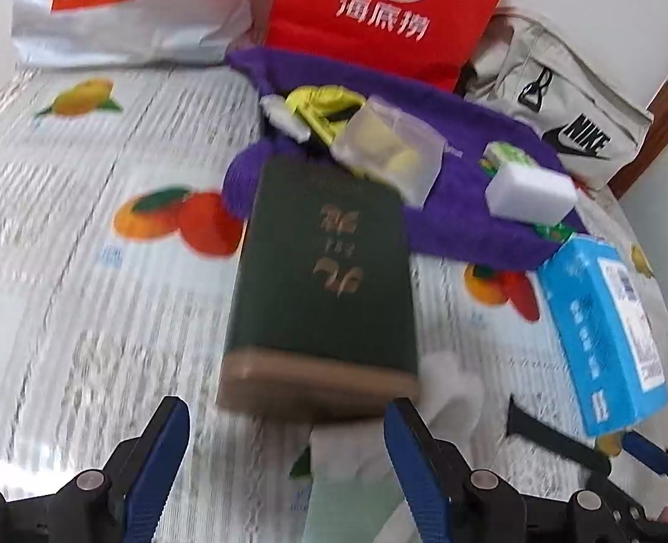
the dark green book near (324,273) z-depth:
15.8 centimeters
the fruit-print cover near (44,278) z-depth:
17.1 centimeters
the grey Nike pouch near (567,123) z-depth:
41.0 centimeters
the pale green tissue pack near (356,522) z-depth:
15.7 centimeters
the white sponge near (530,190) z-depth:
29.7 centimeters
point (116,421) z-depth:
14.8 centimeters
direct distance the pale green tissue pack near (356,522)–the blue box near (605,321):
22.7 centimeters
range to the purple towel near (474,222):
25.9 centimeters
